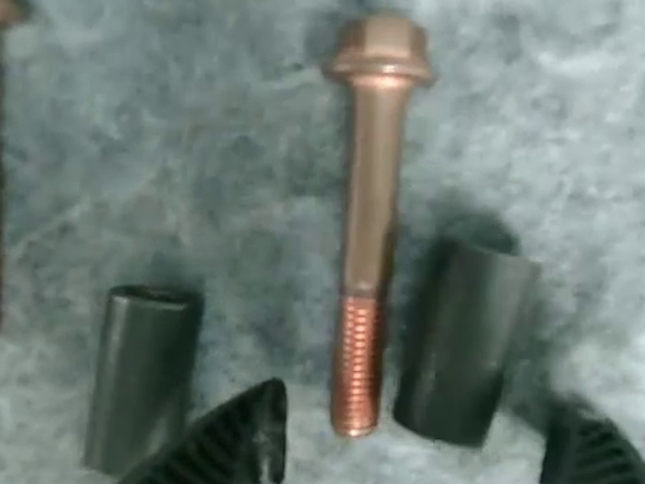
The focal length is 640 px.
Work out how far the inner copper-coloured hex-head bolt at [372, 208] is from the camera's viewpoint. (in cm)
11.5

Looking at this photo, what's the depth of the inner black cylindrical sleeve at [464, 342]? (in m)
0.108

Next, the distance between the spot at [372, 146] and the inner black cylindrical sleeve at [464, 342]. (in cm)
3.8

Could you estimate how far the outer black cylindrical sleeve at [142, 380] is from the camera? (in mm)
117

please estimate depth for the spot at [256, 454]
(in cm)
10.8

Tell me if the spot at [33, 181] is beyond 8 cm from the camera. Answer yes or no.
yes

